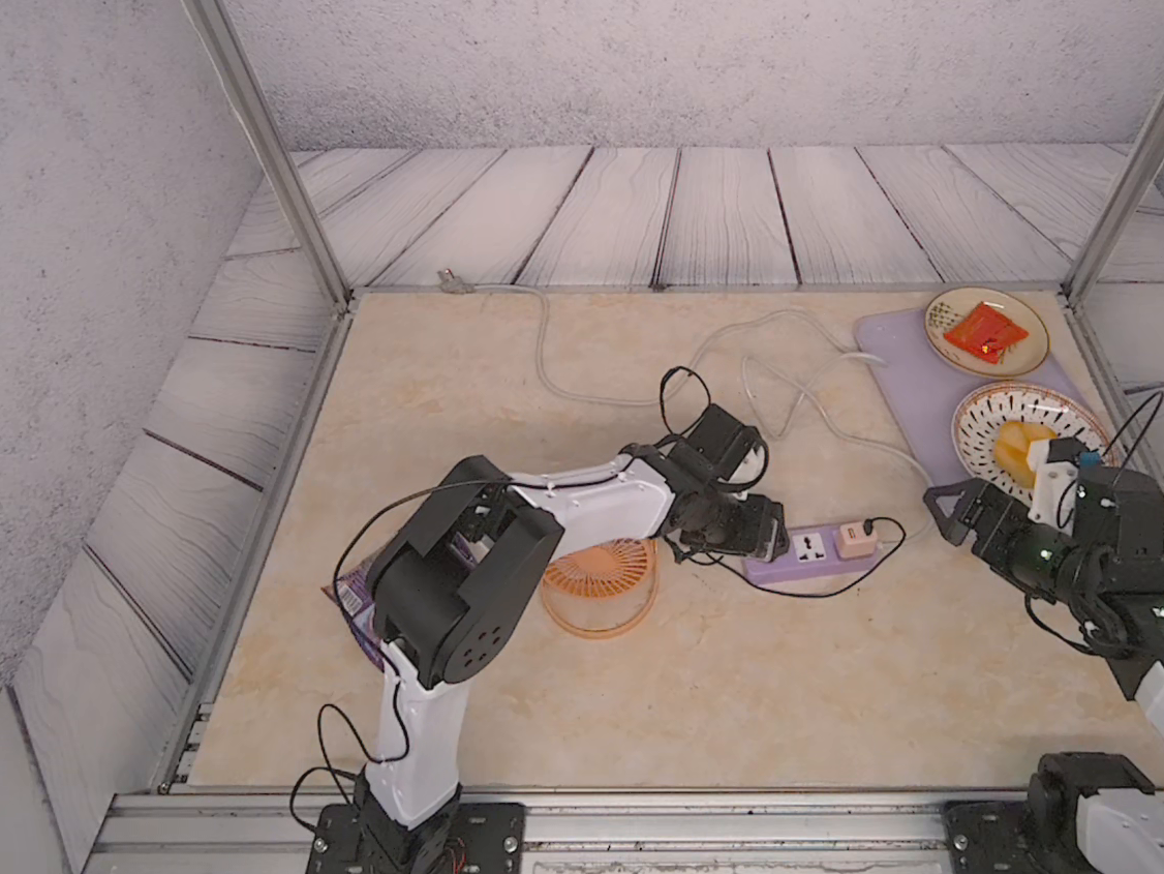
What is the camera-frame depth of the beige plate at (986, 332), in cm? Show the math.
Actual span ≈ 18.0 cm
Edges: (922, 322), (1051, 343)
Apparent span = √((1051 − 922)² + (343 − 322)²) = 131 px
Focal length ≈ 780 px
Depth = focal length × actual span ÷ apparent span = 780 × 18.0 ÷ 131 = 107.2 cm
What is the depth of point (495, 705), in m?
0.84
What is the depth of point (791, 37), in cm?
95.7
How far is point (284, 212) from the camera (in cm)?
111.8
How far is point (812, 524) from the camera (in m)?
0.97
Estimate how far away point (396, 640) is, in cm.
54.8
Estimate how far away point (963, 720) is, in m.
0.83
